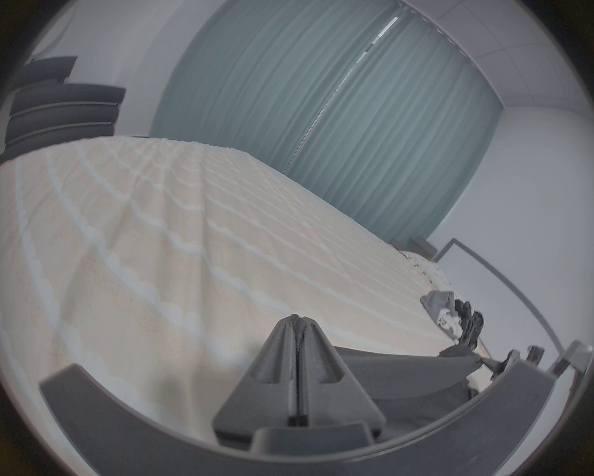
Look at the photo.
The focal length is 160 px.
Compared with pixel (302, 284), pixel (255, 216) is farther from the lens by 102 millimeters.
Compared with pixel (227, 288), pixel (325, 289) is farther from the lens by 105 millimeters.
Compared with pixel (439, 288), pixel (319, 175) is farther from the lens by 601 millimeters.
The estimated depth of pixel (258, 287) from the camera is 198 millimeters.
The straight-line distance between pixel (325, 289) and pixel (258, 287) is 129 millimeters.
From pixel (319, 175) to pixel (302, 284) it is 1345 millimeters.
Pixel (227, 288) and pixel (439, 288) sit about 1240 millimeters from each other.
